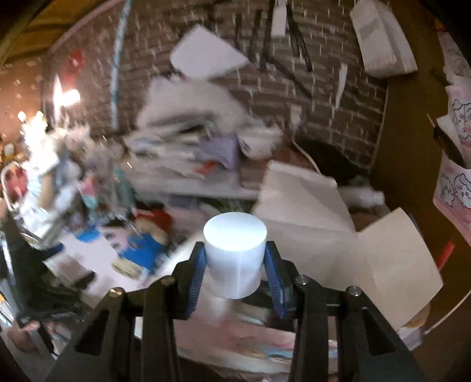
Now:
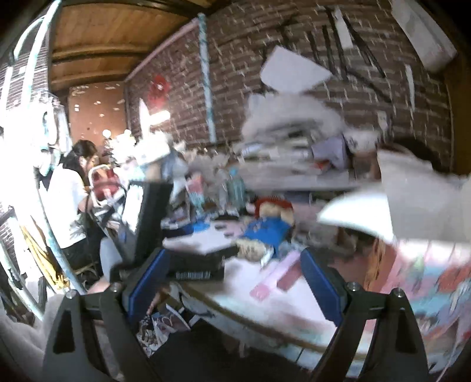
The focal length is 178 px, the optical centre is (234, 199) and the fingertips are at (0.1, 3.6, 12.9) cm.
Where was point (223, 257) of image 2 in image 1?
[89, 284]
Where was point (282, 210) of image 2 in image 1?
[155, 229]
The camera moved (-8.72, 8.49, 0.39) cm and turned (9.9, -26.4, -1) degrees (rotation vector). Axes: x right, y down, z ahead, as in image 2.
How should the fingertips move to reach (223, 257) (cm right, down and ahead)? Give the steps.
Match in image 1: (89, 284)
Lens distortion: too large to triangulate
Depth by eye ≈ 19.8 cm
Right of the camera ≈ -1.2 cm
Down from the camera ≈ 6.7 cm
Offset = (right, down, depth) − fingertips = (-1.2, 6.7, 19.8) − (0.1, 3.6, 12.9) = (-1.3, 3.1, 6.9) cm
If I closed now, would that point be between the fingertips? no
